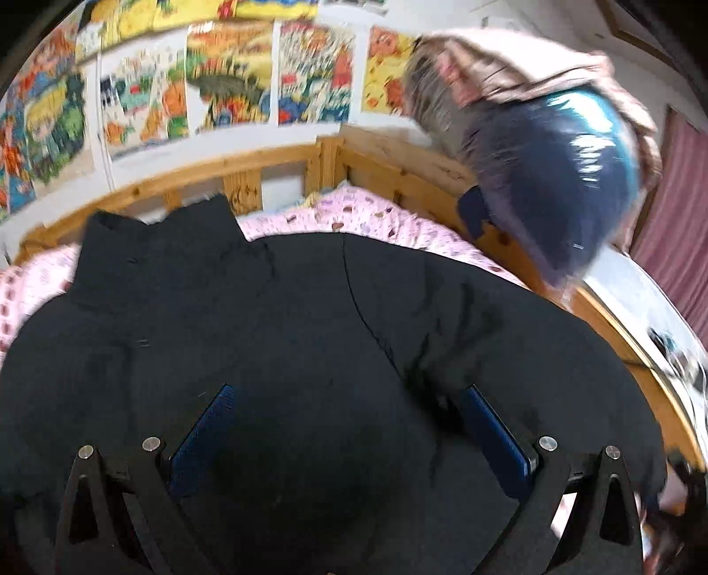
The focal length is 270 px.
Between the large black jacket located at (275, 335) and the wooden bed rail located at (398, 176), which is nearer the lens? The large black jacket, by the look of it.
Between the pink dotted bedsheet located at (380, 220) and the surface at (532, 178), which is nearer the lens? The surface at (532, 178), by the look of it.
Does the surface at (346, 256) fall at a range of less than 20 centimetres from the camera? No
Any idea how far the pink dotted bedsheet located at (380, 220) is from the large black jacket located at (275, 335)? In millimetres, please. It comes to 266 millimetres.
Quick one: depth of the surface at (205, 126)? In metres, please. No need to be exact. I'd estimate 0.59 metres.
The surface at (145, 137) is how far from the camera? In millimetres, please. I'd estimate 503 millimetres.
